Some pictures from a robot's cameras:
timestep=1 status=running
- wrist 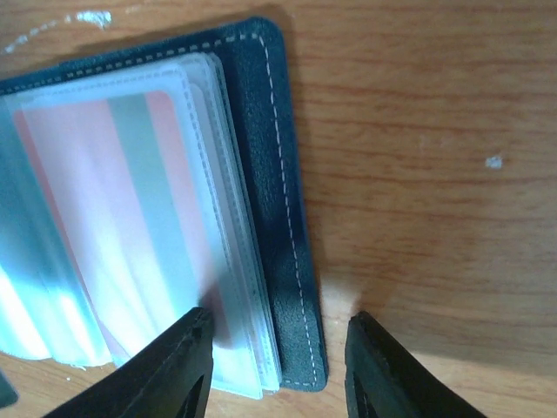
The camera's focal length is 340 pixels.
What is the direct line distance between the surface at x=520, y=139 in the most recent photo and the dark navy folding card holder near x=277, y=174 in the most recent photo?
5.1 cm

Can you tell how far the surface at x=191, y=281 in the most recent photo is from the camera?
9.3 cm

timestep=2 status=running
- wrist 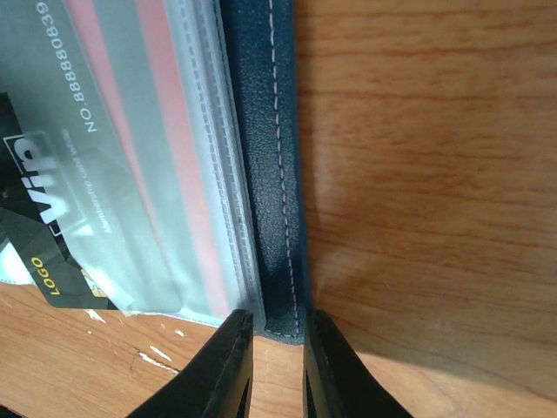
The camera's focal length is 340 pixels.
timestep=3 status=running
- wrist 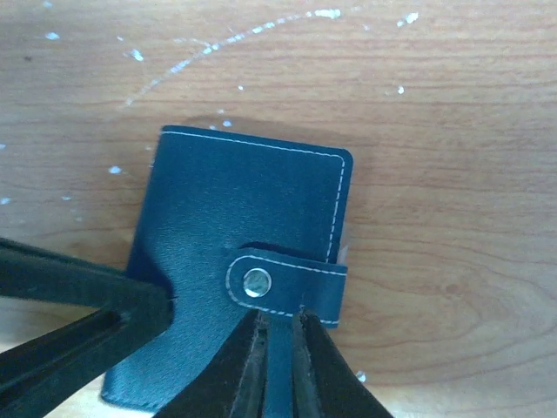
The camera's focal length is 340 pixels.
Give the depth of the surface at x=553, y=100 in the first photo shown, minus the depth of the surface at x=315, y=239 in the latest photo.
-5.7 cm

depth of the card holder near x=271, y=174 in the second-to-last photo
7.5 cm

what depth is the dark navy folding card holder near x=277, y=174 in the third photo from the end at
8.2 cm

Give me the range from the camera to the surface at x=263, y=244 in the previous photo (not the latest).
8.3 cm

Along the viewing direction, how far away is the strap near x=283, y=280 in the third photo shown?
11.6 cm

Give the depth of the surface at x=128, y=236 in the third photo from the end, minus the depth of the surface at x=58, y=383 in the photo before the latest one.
-9.5 cm

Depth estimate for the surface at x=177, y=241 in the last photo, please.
12.6 cm

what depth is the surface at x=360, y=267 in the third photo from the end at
8.8 cm

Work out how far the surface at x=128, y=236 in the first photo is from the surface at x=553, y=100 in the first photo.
10.2 cm

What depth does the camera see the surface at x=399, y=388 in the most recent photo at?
12.5 cm

